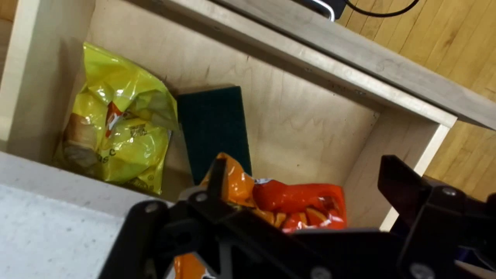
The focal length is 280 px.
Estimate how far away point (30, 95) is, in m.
0.23
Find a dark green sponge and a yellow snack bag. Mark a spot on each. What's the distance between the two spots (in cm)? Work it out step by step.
Dark green sponge: pixel (213, 120), depth ≈ 30.7 cm
Yellow snack bag: pixel (123, 131), depth ≈ 29.1 cm
Offset in the image plane ≈ 9.1 cm
Depth offset = 30.7 - 29.1 = 1.6 cm
Distance = √(offset in the image plane² + depth offset²) = √(9.1² + 1.6²) = 9.2 cm
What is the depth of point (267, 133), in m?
0.34
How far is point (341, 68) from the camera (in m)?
0.23
